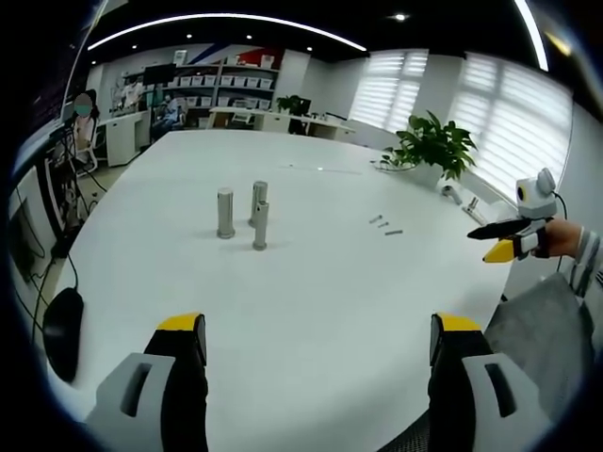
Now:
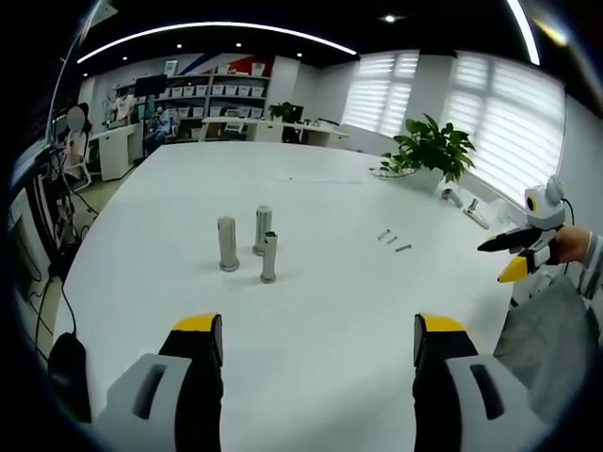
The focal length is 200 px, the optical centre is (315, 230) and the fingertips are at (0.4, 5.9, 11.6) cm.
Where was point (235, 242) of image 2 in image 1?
[231, 212]
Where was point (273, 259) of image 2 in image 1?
[264, 227]
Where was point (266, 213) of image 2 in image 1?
[261, 187]
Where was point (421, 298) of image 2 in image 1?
[410, 283]
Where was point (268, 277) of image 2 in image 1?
[260, 244]
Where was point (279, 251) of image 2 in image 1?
[272, 223]
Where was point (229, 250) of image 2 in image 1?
[226, 219]
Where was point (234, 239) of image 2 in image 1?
[231, 209]
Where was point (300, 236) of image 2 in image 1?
[294, 214]
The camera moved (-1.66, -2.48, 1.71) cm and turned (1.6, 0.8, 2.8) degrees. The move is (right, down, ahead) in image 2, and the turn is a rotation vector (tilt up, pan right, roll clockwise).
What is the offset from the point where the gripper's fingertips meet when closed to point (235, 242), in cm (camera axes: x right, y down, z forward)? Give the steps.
In image 1: (231, 212)
Lens distortion: too large to triangulate
Depth ~ 21.4 cm
Right of the camera ~ -9.1 cm
Down from the camera ~ 1.4 cm
Offset = (right, down, depth) - fingertips = (-9.1, 1.4, 21.4) - (0.4, 5.9, 11.6) = (-9.5, -4.5, 9.8) cm
Is that point where the fingertips would close? no
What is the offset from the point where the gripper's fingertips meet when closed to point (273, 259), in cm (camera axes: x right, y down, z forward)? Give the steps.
In image 1: (264, 227)
Lens distortion: small
Corrected for the turn = (264, 227) rotated by (-1.6, -0.8, -2.8) degrees = (261, 235)
Disparity in y = 235 - 259 = -24 px
Pixels from centre = 235 - 230 = 5 px
Depth = (focal length * move down - pixels from centre * move ahead) / disparity = (200 * (-2.48) - 5 * 1.71) / (-24) = (-496 - 8.55) / (-24) = -504.55 / (-24) = 21.0 cm
Right of the camera = (x - centre x) * depth / focal length = (273 - 315) * 21.0 / 200 = -4.4 cm
Down from the camera = (y - centre y) * depth / focal length = (259 - 230) * 21.0 / 200 = 3.0 cm
Offset = (right, down, depth) - fingertips = (-4.4, 3.0, 21.0) - (0.4, 5.9, 11.6) = (-4.8, -2.9, 9.4) cm
Is that point where the fingertips would close? no
